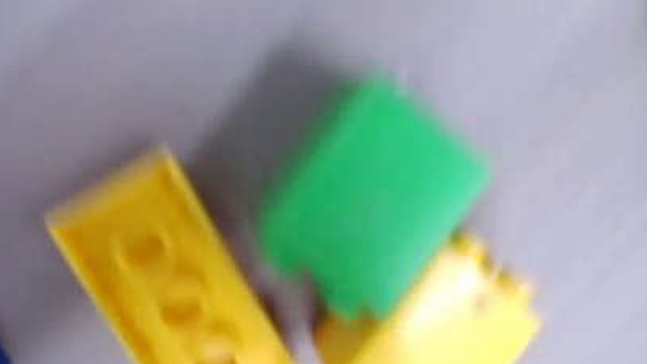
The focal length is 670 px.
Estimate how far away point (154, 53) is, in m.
0.151
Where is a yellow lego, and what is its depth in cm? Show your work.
Position in the image: (137, 239)
Edges: (117, 335), (236, 266)
Size in the image = √((236 - 117)² + (335 - 266)²) = 138 px
Physical size ≈ 3.2 cm
Distance from the camera = focal length · physical size / size in the image = 670 · 3.2 / 138 = 15.5 cm
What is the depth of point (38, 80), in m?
0.151
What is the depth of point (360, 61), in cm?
15.2
